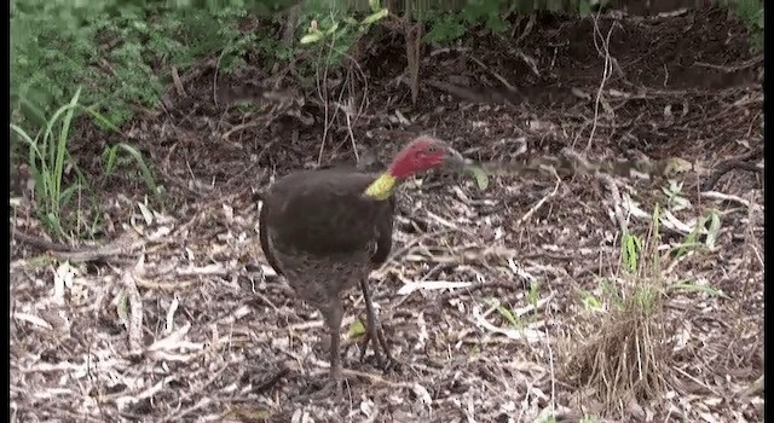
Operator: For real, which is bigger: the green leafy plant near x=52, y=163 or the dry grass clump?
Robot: the dry grass clump
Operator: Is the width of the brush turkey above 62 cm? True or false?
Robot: false
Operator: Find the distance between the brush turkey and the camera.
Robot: 348 cm
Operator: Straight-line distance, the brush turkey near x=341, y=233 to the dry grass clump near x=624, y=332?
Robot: 64 cm
